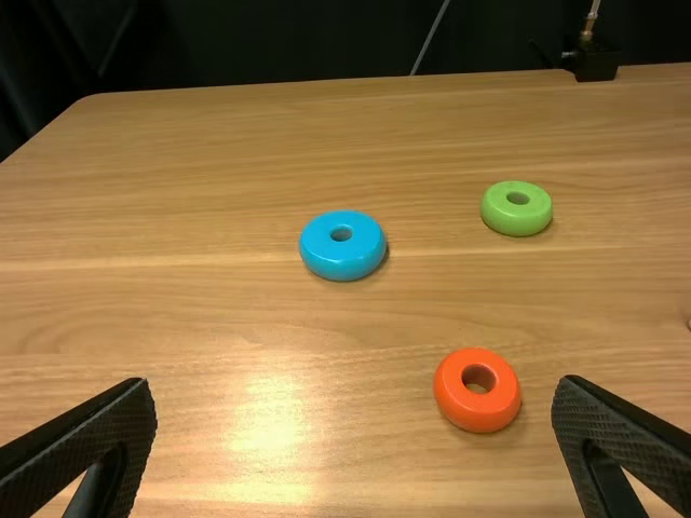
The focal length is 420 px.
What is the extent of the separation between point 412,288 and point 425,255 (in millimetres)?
35

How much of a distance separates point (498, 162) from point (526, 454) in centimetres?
27.3

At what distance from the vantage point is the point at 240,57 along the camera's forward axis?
0.61m

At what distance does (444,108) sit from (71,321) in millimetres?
420

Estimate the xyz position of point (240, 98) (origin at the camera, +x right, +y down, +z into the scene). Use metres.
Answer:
(-0.141, -0.205, 0.544)

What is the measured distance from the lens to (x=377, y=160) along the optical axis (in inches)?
16.13

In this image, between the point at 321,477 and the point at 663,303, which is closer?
the point at 321,477

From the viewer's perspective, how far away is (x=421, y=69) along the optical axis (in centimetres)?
62.7

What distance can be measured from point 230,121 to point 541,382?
42.8 cm

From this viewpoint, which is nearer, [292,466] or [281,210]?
[292,466]

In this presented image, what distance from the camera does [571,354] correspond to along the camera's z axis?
0.24m

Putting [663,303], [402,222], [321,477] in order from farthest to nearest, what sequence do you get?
1. [402,222]
2. [663,303]
3. [321,477]

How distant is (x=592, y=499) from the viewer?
70mm

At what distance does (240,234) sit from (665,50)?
643 millimetres

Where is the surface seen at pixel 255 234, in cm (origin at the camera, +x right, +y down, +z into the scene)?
(-7.5, -1.8, 33.7)

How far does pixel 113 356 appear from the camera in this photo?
258mm

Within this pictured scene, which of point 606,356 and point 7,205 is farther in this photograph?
point 7,205

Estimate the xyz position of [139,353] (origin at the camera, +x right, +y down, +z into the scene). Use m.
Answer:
(-0.129, 0.059, 0.258)

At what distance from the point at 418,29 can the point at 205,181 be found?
1.269 feet

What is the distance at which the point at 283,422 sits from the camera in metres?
0.22

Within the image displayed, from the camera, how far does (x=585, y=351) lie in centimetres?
24.0

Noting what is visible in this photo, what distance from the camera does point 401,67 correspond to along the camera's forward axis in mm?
616

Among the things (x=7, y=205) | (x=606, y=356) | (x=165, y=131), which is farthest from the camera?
(x=165, y=131)
